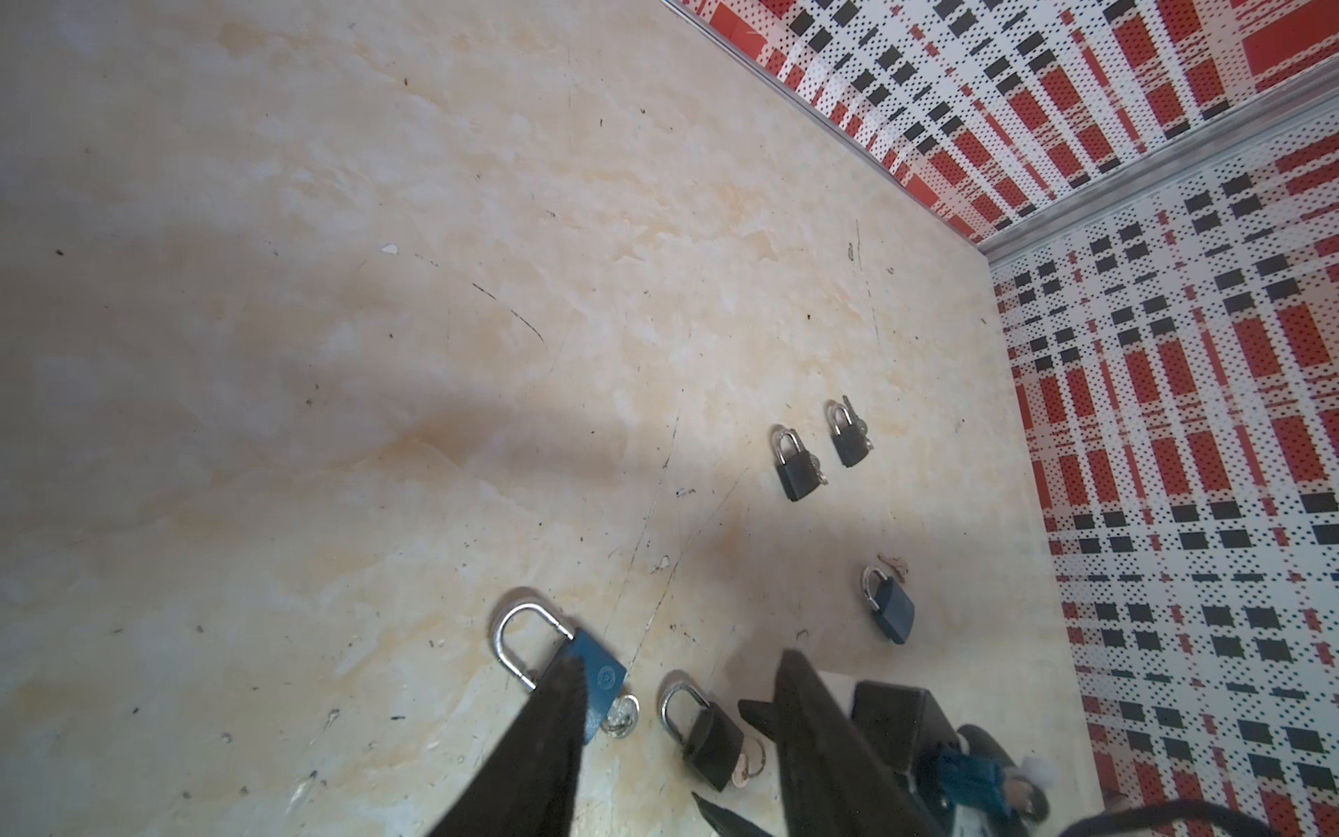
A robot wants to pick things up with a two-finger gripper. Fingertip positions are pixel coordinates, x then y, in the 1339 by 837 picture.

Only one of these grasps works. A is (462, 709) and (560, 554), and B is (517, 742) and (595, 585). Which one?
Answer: B

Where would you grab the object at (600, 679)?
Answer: [[523, 714], [584, 603]]

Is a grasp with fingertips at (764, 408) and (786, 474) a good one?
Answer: No

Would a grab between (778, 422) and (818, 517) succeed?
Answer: Yes

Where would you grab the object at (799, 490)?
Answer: [[767, 488], [824, 460]]

